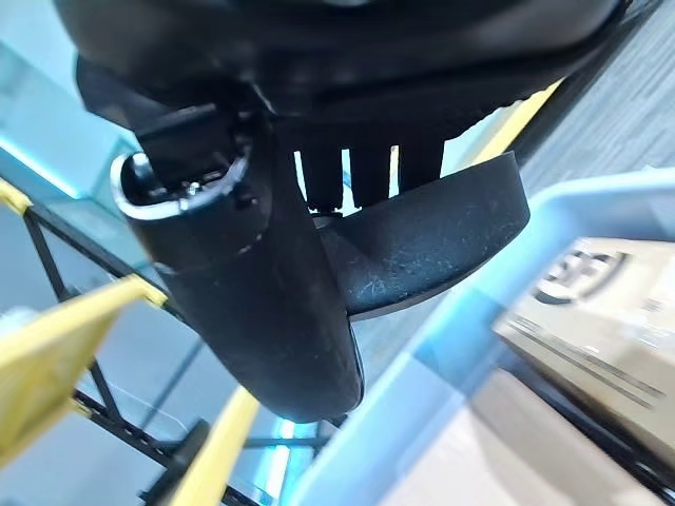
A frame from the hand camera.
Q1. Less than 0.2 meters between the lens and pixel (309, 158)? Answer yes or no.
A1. yes

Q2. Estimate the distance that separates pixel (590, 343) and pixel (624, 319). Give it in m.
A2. roughly 0.025 meters

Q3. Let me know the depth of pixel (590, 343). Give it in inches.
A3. Roughly 8.5 inches.

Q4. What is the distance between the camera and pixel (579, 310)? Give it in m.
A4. Somewhere near 0.239 meters.

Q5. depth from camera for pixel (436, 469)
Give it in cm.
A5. Around 30.5 centimeters.

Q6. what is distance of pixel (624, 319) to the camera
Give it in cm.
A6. The camera is 20.3 centimeters from pixel (624, 319).

